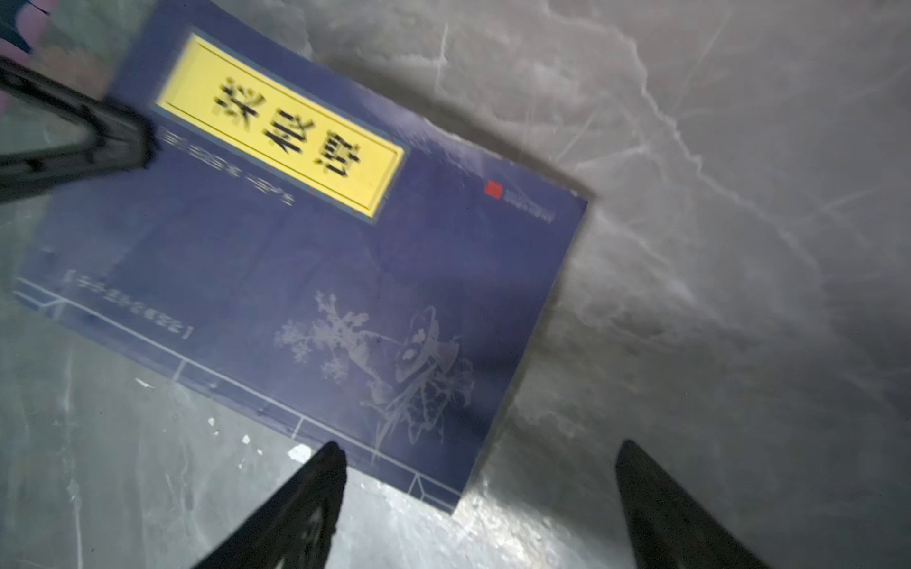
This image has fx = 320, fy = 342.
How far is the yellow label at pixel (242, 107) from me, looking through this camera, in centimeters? ~12.9 cm
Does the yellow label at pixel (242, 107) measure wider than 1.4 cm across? yes
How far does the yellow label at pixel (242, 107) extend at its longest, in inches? ~3.7 in
